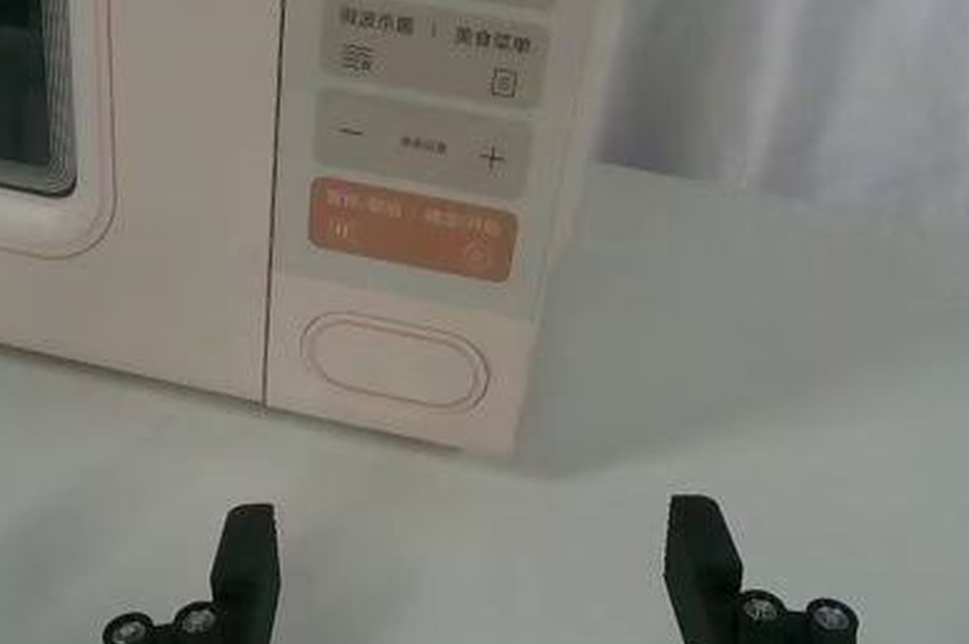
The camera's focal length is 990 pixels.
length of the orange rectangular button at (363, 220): 59 millimetres
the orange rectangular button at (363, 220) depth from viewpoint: 280 millimetres
